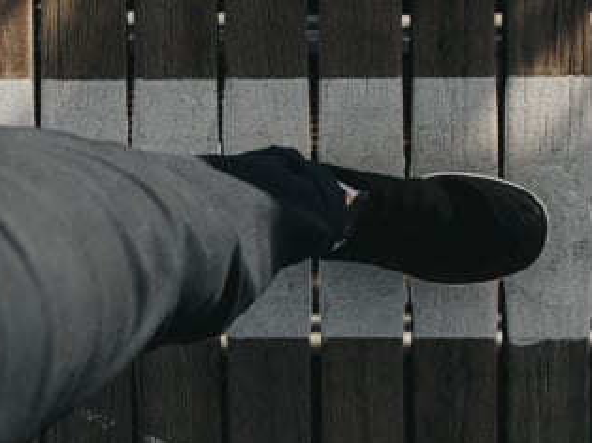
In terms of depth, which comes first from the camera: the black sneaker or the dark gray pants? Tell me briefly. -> the dark gray pants
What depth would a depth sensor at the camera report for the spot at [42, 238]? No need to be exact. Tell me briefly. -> It's 91 centimetres away.
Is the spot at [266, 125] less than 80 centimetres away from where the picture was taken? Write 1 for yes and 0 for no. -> 0
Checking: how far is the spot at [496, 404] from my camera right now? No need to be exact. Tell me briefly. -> Close to 143 centimetres.
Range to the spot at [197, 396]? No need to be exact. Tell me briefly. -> 143 centimetres from the camera.
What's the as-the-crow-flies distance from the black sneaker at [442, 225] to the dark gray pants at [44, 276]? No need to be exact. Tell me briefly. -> Straight line: 56 centimetres.
